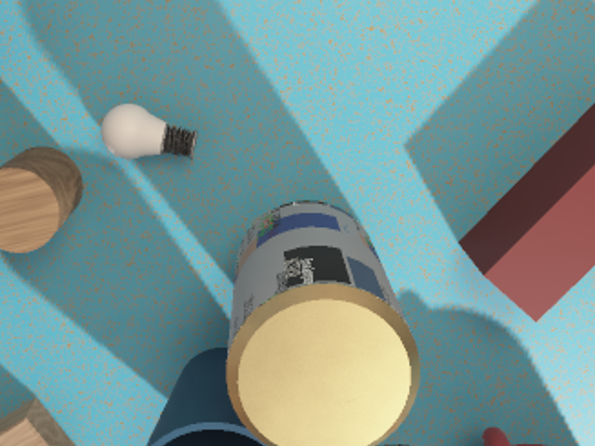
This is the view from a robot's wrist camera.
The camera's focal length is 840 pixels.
**Question:** Which one's nearer, the can at (317, 335) or the cylinder at (26, 199)?
**Answer:** can

**Question:** Which one's nearer, the block at (581, 201) or the surface at (541, 426)?
**Answer:** block at (581, 201)

**Question:** The bulb at (144, 133) is how far from the camera (inches)? Number only.
**Answer:** 14.0

